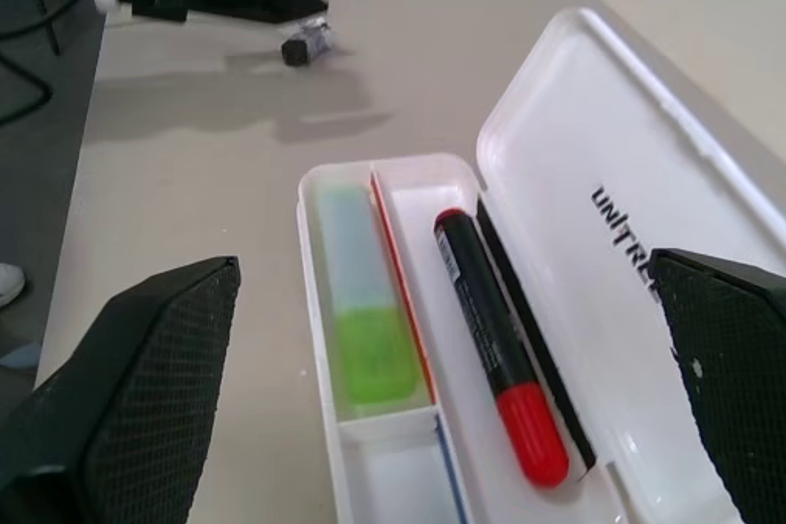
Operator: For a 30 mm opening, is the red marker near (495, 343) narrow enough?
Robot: Yes.
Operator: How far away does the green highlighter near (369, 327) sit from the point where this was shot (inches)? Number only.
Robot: 9.4
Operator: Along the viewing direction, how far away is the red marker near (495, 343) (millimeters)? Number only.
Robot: 232
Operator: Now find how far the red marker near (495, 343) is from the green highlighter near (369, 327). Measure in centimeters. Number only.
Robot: 4.9
